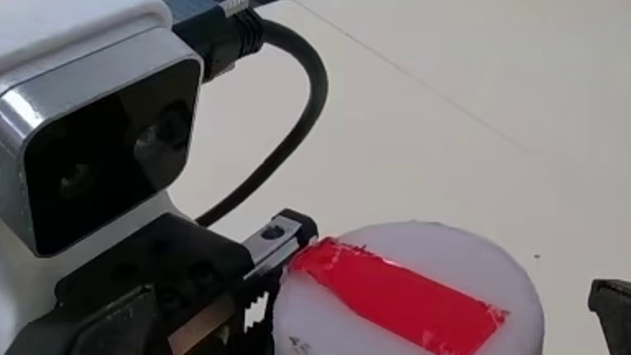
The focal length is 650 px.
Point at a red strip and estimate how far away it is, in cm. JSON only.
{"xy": [451, 324], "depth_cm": 8.9}
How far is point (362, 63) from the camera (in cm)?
54.8
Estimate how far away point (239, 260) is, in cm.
15.0
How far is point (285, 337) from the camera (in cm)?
9.3
